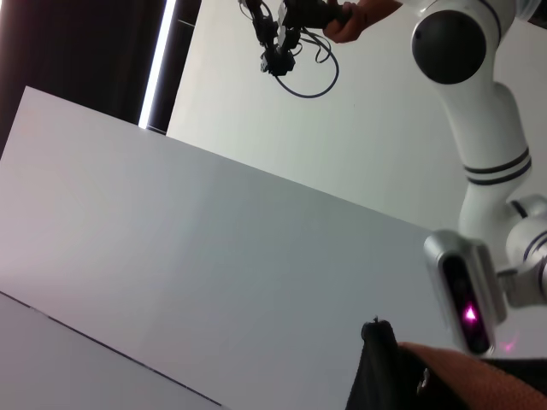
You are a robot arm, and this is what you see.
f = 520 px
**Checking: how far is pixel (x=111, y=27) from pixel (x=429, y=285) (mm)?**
Best guess: 2933 millimeters.

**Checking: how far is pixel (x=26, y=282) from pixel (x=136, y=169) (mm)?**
Best guess: 302 millimeters.

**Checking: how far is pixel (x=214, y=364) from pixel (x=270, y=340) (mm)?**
Best guess: 106 millimeters.

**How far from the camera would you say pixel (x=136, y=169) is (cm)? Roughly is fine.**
93 centimeters, roughly.

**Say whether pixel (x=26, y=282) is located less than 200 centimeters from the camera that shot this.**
Yes

